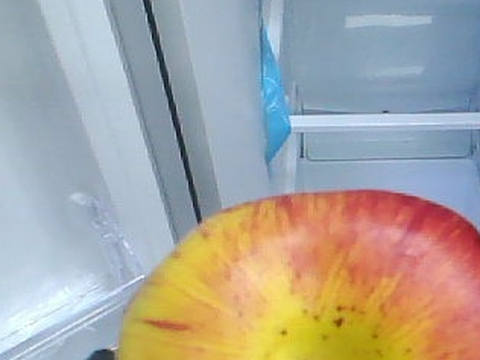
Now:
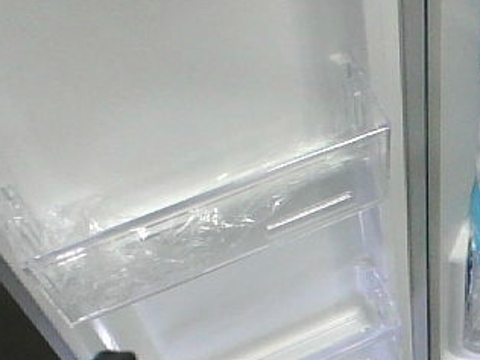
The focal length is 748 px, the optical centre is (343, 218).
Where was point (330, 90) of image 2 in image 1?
[77, 230]
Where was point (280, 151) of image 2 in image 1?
[28, 303]
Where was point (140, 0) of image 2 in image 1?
out of view
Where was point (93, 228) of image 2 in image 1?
out of view
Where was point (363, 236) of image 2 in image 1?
out of view
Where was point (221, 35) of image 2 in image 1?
out of view
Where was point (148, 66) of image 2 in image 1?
out of view
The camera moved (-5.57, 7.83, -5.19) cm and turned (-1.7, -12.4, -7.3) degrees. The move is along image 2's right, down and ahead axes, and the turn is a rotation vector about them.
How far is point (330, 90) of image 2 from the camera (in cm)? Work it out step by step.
Same point in image 1: (77, 230)
Lens distortion: small
Corrected for the turn = (77, 230) rotated by (1.7, 12.4, 7.3) degrees = (250, 186)
Disparity in y = 186 - 90 = 96 px
Pixels from centre = 186 - 218 = -32 px
Depth = (focal length * move down - pixels from centre * move ahead) / disparity = (748 * 7.83 - (-32) * (-5.19)) / 96 = (5856.84 - 166.08) / 96 = 5690.76 / 96 = 59.3 cm
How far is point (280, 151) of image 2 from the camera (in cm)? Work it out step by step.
Same point in image 1: (28, 303)
Lens distortion: small
Corrected for the turn = (28, 303) rotated by (1.7, 12.4, 7.3) degrees = (199, 248)
Disparity in y = 248 - 151 = 97 px
Pixels from centre = 248 - 218 = 30 px
Depth = (focal length * move down - pixels from centre * move ahead) / disparity = (748 * 7.83 - 30 * (-5.19)) / 97 = (5856.84 - (-155.7)) / 97 = 6012.54 / 97 = 62.0 cm
